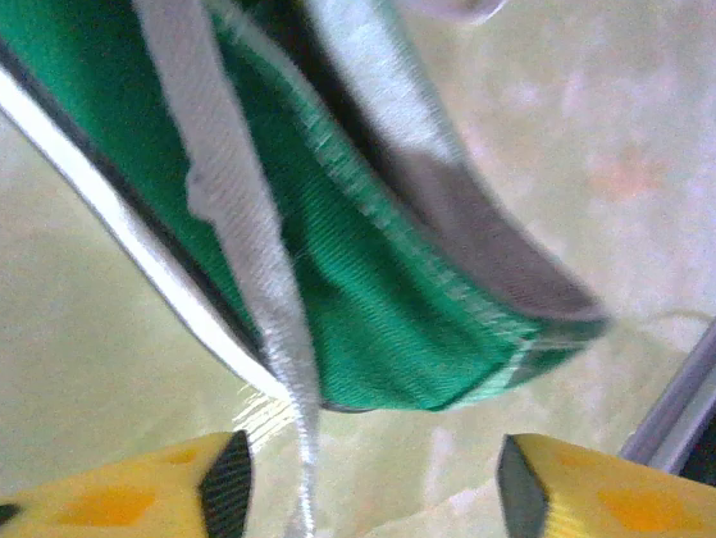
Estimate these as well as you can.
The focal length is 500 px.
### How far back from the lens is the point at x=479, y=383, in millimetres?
95 millimetres

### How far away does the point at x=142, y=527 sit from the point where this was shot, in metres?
0.061 metres

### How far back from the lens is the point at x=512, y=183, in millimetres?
181 millimetres

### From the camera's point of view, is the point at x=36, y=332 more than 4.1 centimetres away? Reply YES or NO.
YES

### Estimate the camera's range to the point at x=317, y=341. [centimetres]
9.8 centimetres

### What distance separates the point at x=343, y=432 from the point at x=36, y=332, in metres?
0.079 metres

